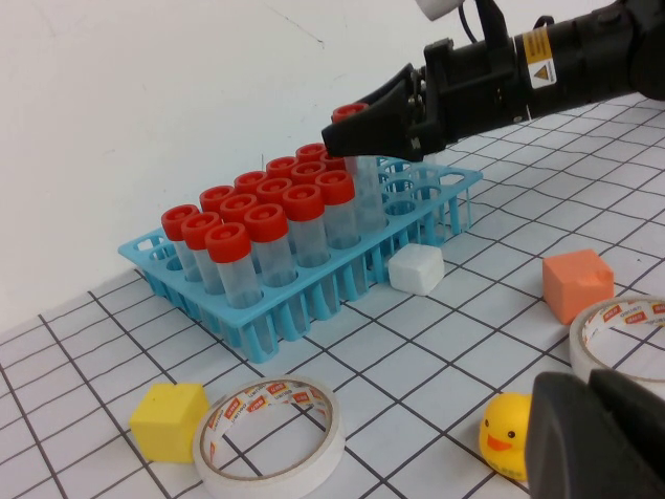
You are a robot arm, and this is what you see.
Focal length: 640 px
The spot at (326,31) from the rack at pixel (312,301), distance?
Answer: Around 34 cm.
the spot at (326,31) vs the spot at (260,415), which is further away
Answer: The more distant is the spot at (326,31).
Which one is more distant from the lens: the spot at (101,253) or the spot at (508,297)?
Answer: That's the spot at (101,253).
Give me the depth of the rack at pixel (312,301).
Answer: The camera is 49 cm from the rack at pixel (312,301).
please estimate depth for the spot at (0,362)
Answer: Roughly 52 cm from the viewpoint.
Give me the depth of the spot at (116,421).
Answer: It's roughly 43 cm from the lens.
